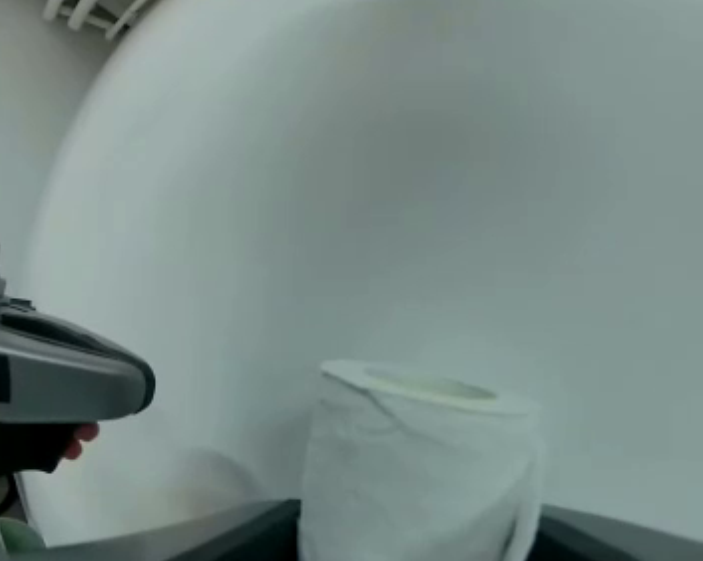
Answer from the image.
Between the point at 333,542 and the point at 554,386, the one that comes first in depth is the point at 333,542.
From the point at 138,309 to the point at 626,217 it is 353 millimetres.
Seen from the camera, the point at 658,263 lies at a depth of 89 millimetres.
Given the point at 626,217 and the point at 140,213, the farther one from the lens is the point at 140,213.
The straight-line distance between the point at 554,386 and the point at 333,542 is 99 millimetres.
